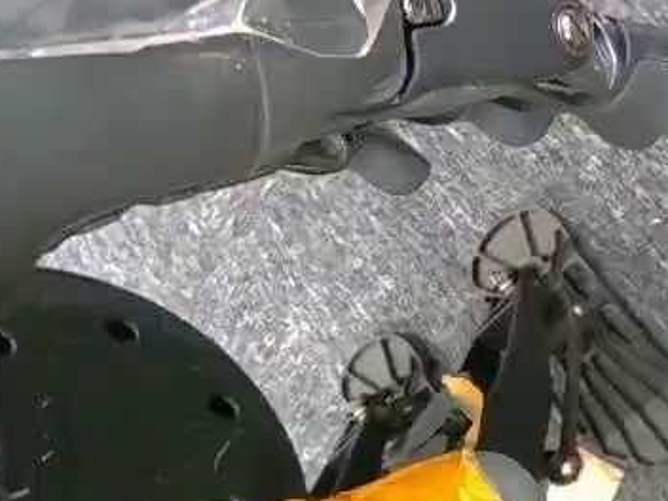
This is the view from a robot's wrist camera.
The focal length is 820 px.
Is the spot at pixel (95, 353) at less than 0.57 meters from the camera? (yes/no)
yes
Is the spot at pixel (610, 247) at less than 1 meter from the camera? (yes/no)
yes
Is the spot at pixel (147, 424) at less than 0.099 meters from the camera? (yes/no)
no
